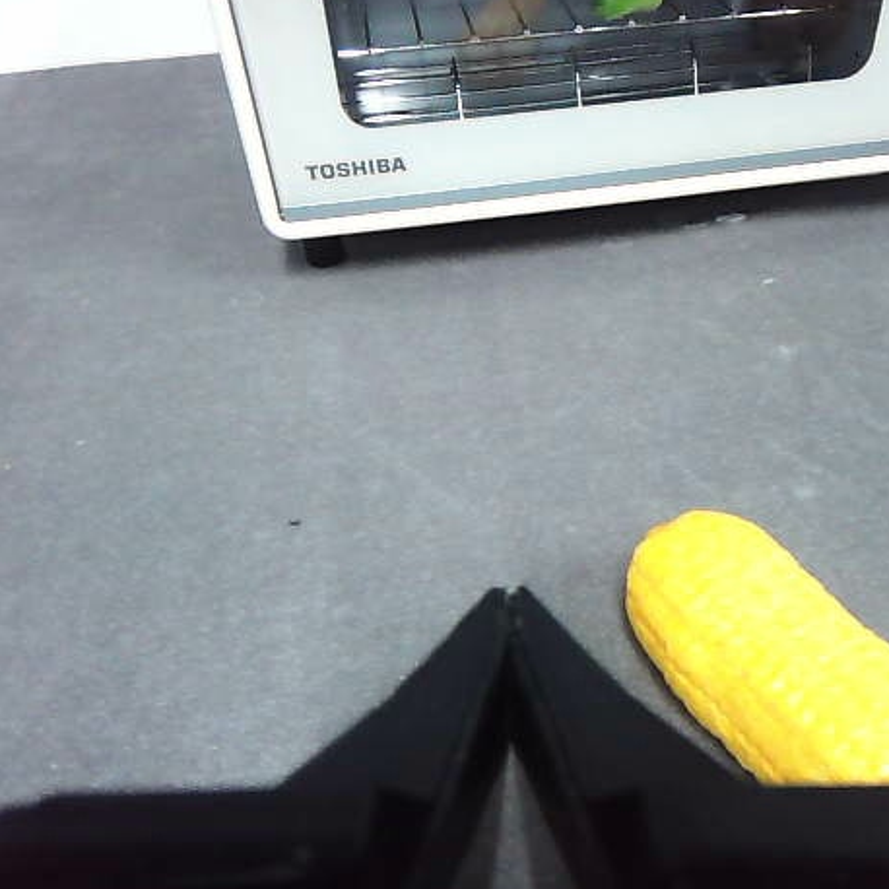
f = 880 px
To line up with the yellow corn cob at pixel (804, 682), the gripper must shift right.
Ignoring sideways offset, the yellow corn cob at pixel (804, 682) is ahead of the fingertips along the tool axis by 2.1in.
